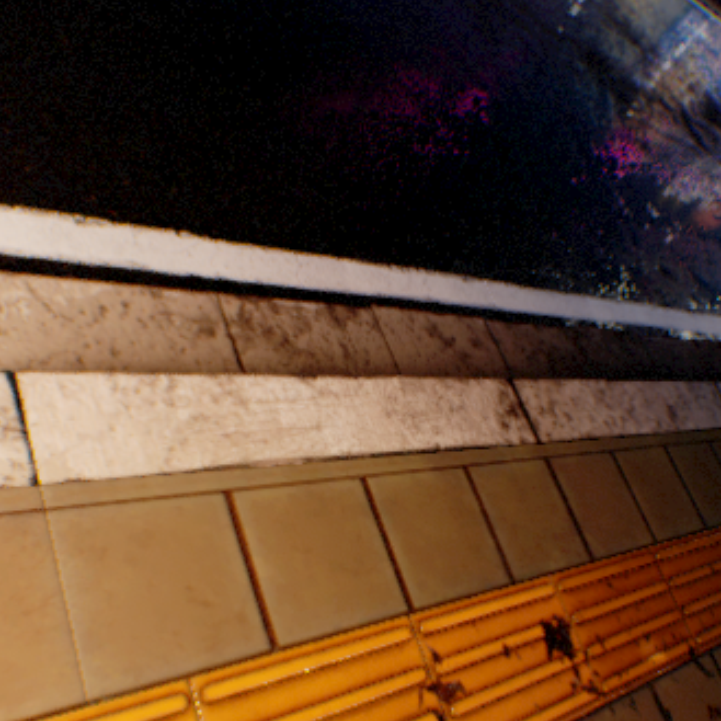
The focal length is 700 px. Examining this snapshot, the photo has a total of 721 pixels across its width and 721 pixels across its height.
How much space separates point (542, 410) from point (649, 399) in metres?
0.68

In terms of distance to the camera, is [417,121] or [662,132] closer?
[417,121]

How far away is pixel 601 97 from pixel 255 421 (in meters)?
4.39

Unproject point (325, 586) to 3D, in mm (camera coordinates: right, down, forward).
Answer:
(-70, 459, 1362)

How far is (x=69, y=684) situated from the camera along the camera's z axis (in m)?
1.02

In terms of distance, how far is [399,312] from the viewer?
7.78 ft

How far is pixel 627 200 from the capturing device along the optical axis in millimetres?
4253

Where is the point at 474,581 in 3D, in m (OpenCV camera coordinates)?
(0.27, 0.53, 1.59)

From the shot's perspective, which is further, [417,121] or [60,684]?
[417,121]

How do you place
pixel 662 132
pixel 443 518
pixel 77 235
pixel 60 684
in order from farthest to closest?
pixel 662 132
pixel 77 235
pixel 443 518
pixel 60 684

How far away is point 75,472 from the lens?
4.02ft

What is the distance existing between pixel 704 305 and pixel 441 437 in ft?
9.56

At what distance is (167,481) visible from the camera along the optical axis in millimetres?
1312

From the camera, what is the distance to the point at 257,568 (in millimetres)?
1304

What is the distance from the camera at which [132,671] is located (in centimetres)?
107

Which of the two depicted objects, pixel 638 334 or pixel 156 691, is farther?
pixel 638 334

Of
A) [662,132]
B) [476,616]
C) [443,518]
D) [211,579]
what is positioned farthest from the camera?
[662,132]

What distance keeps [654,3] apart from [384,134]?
6332mm

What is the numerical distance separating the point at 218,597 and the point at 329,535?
11.6 inches

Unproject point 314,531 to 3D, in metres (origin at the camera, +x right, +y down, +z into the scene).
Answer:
(-0.09, 0.36, 1.43)

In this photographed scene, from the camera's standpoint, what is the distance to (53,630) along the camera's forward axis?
1.05 m

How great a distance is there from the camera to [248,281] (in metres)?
2.07

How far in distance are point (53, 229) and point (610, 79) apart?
15.4 ft
